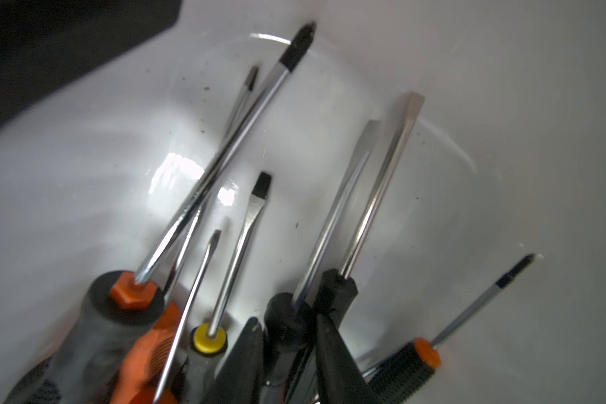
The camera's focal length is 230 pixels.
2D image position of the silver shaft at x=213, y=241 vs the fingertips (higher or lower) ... higher
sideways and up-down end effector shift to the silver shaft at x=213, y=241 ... left by 3.9 cm, up by 1.5 cm
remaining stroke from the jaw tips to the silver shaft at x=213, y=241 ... 3.8 cm
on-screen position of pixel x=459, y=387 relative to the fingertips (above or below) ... below
